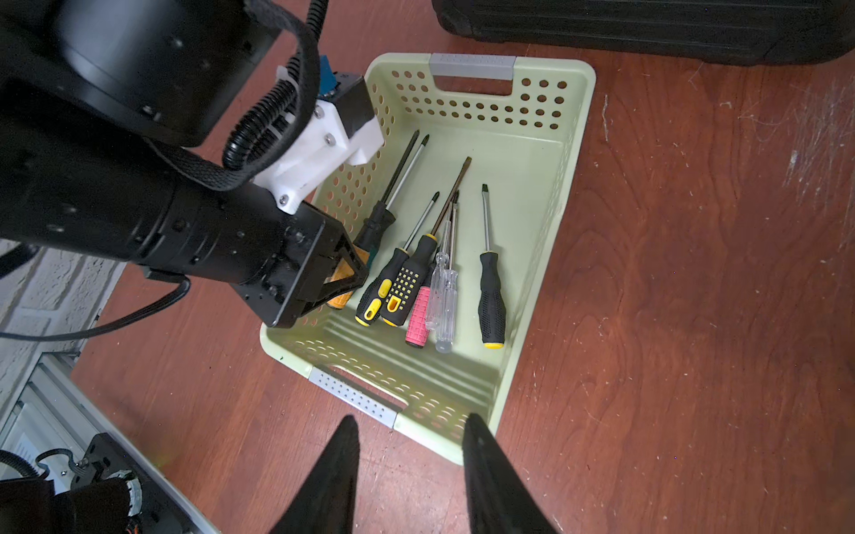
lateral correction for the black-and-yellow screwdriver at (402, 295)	left
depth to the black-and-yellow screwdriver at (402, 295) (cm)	29.8
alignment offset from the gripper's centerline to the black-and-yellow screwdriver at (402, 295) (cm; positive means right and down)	-1.6, 7.2
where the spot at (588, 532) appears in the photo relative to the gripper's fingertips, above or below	below
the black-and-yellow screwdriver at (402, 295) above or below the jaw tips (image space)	above
